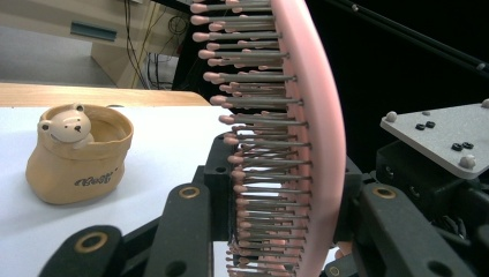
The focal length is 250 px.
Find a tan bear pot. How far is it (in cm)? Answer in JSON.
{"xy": [74, 173], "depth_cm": 22.7}
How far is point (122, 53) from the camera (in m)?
1.593
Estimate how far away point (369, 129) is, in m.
0.925
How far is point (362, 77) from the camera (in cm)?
91.6
